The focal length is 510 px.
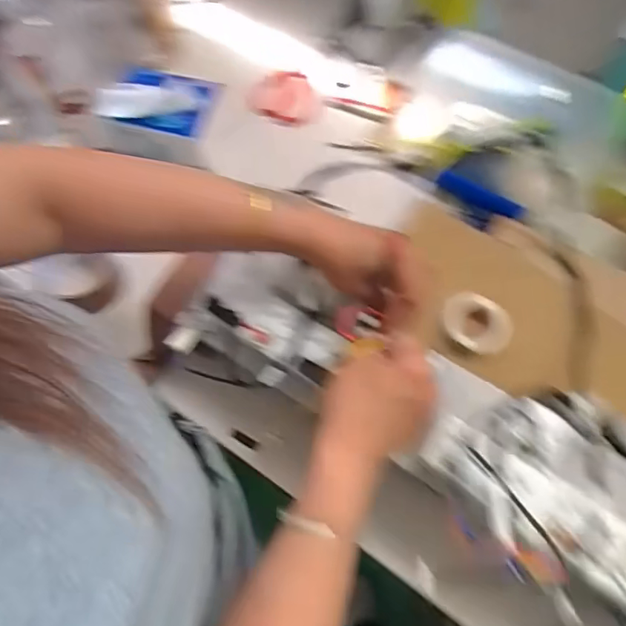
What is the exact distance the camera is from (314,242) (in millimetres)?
408

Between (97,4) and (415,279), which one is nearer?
(415,279)

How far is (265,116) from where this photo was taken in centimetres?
69.6

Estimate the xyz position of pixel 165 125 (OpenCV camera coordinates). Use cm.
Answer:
(-17.7, -22.4, 60.7)

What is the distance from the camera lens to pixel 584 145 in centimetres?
60.7

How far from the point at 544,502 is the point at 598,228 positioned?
36.2 cm

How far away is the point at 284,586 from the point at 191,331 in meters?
0.255

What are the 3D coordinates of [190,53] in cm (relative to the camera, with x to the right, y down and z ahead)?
(-17.7, -37.6, 73.4)

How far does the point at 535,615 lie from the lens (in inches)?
17.61

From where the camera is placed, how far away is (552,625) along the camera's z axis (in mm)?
441

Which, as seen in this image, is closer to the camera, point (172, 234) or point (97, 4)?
point (172, 234)

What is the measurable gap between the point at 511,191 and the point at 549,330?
183 millimetres

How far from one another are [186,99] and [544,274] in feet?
1.527

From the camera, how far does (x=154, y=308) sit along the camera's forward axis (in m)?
0.529

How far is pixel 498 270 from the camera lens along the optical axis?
1.859 feet

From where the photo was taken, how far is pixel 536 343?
0.580 m

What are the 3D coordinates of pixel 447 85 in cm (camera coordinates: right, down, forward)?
(16.4, -27.7, 61.9)

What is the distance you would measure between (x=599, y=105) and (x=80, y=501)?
64.9 cm

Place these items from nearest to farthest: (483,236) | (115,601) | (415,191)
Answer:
(115,601) → (483,236) → (415,191)

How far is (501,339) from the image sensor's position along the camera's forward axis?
0.522m

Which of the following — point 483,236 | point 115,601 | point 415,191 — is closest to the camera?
point 115,601

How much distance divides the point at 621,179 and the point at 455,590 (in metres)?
0.512

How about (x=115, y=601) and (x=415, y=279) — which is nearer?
(x=115, y=601)
